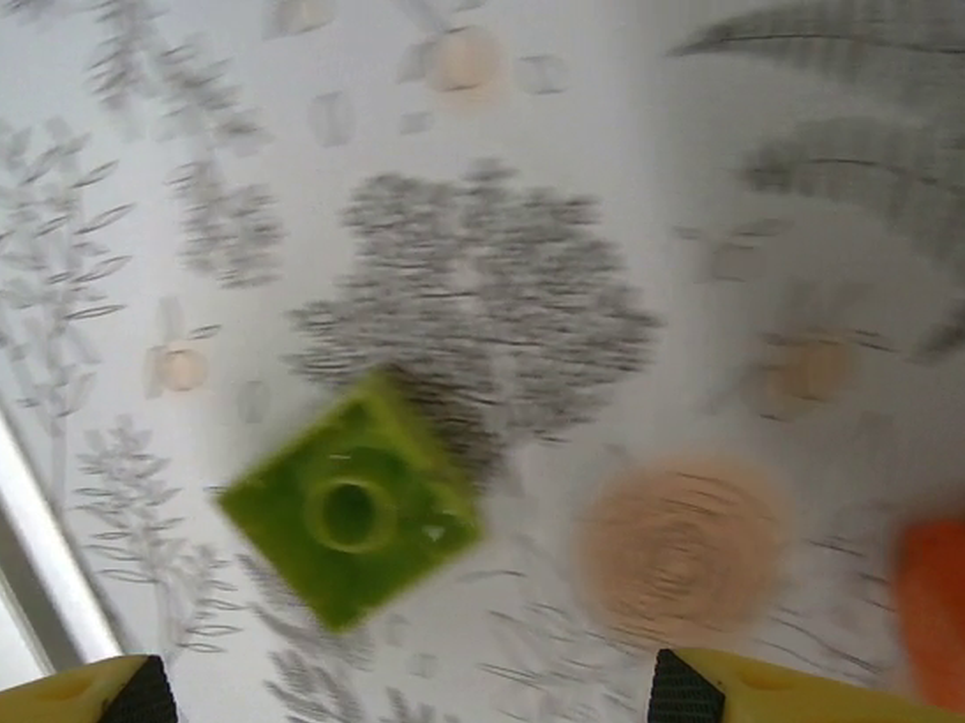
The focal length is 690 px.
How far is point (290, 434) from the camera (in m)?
0.130
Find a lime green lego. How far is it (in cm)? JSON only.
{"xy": [362, 503], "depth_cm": 11.3}
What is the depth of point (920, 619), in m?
0.120
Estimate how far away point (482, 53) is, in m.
0.110
